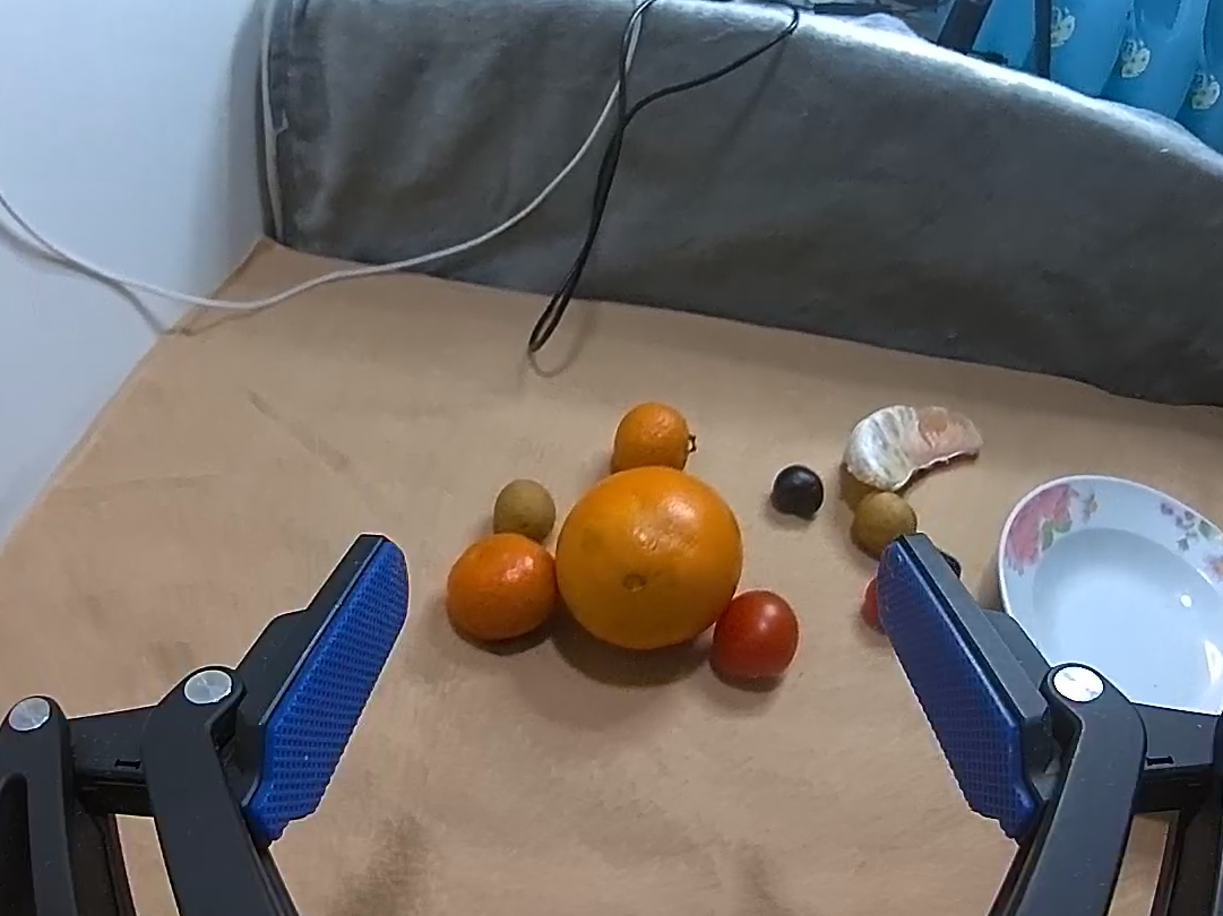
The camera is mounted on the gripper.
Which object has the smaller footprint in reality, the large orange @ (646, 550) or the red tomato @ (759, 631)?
red tomato
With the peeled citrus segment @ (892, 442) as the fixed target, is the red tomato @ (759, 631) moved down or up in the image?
up
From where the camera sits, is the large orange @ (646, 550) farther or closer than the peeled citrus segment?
closer
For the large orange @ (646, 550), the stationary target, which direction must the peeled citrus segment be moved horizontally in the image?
left
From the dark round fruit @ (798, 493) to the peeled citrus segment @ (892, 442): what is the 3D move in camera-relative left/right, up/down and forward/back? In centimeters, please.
5.1 right, 1.9 up, 1.8 forward
